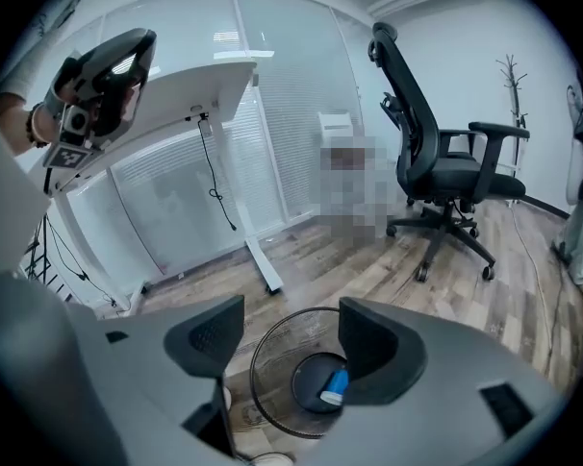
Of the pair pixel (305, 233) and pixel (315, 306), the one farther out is pixel (305, 233).
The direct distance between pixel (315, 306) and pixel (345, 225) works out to 67.8cm.
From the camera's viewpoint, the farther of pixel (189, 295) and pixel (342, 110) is pixel (342, 110).
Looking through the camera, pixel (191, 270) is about 92.7cm away.
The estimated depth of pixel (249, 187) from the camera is 97.9cm.
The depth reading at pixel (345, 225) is 104.9cm.
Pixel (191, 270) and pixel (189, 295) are 26.3cm apart.
